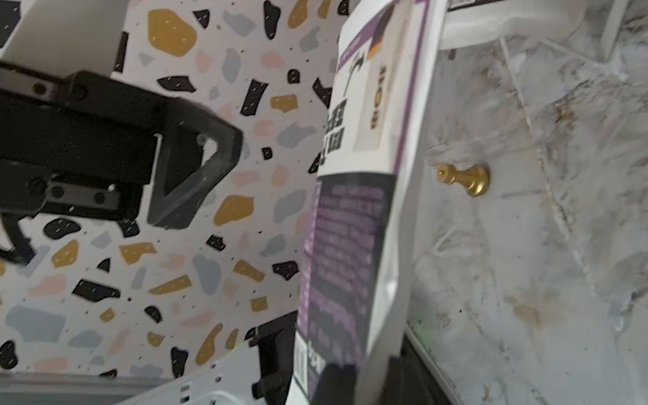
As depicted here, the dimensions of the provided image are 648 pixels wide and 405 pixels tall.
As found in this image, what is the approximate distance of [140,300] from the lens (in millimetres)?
774

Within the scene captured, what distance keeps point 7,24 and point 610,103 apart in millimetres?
671

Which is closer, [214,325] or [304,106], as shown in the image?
[304,106]

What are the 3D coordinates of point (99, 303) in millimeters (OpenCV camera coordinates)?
(-313, 122, 760)

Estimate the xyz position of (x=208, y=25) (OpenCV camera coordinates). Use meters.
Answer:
(-0.157, -0.229, 0.660)

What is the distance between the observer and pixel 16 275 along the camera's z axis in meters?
0.72

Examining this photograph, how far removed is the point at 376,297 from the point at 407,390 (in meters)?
0.02

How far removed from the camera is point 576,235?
1.138ft

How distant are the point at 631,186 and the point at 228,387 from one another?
35.2 centimetres

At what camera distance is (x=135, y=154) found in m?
0.27

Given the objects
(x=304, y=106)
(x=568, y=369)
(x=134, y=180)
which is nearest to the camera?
(x=134, y=180)

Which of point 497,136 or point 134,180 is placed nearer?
point 134,180

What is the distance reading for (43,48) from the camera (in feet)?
0.79

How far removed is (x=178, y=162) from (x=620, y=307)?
0.919 ft

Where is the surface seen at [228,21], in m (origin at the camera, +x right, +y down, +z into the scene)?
(-0.131, -0.237, 0.663)

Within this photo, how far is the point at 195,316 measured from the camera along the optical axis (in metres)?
0.80

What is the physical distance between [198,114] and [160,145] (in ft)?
0.12

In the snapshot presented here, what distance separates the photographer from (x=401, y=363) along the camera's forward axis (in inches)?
3.77

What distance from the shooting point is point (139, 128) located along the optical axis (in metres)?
0.27

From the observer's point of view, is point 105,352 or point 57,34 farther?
point 105,352

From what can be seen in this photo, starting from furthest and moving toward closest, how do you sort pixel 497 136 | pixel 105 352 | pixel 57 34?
pixel 105 352
pixel 497 136
pixel 57 34

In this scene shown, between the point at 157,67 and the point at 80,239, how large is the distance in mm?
243

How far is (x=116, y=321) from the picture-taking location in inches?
30.57
